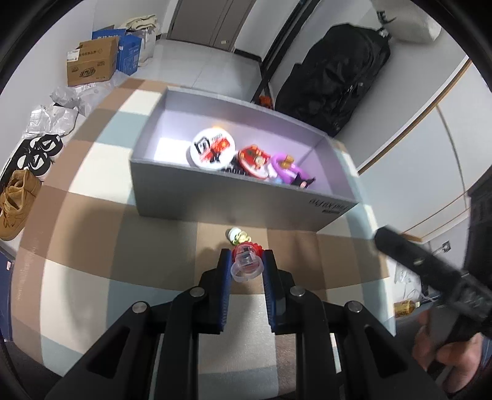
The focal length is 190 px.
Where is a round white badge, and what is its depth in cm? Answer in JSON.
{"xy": [211, 149], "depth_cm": 16.9}
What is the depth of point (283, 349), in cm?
12.3
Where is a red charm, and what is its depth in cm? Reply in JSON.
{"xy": [254, 157], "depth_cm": 18.5}
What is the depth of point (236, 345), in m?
0.11
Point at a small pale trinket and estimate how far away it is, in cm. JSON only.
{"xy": [238, 235], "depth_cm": 15.3}
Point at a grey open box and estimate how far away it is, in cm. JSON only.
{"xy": [215, 197], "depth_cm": 12.5}
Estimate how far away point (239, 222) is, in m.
0.16
